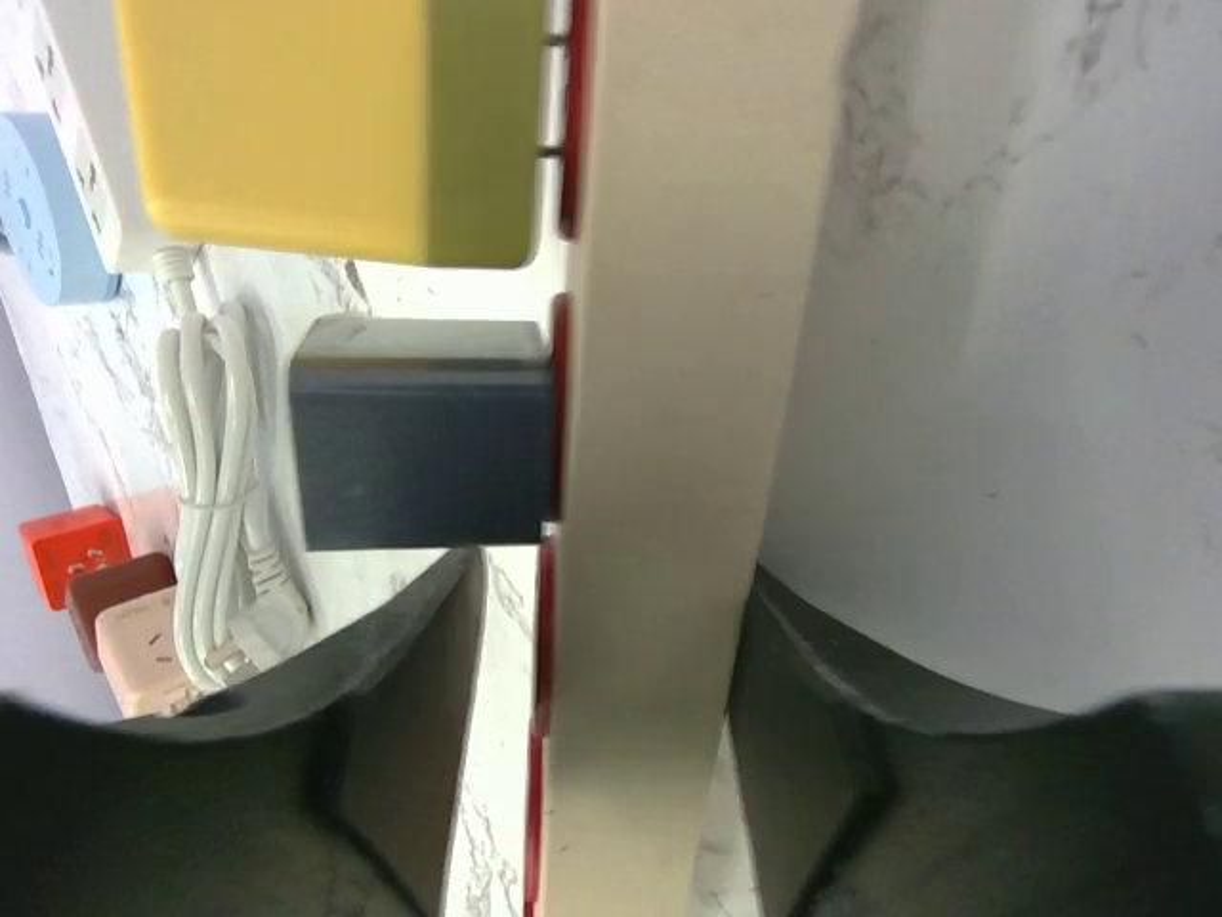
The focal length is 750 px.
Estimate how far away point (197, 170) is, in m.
0.09
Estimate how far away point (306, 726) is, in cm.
6.6
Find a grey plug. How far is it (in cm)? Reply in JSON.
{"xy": [421, 430], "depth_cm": 9.7}
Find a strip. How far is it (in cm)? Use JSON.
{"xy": [669, 478], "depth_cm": 10.1}
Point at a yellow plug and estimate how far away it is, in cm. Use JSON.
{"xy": [325, 125], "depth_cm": 8.4}
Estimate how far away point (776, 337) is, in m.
0.10
